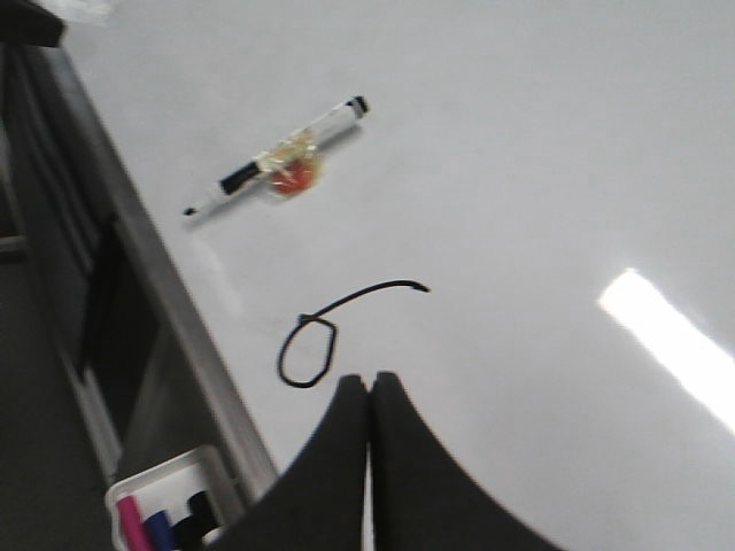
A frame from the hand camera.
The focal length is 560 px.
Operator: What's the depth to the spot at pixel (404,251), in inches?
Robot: 14.2 in.
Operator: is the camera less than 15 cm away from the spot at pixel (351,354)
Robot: no
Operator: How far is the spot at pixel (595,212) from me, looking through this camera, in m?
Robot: Maybe 0.341 m.
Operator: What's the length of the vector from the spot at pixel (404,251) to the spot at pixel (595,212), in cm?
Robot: Around 11.8 cm, point to point.
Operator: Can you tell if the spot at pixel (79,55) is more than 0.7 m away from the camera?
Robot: no
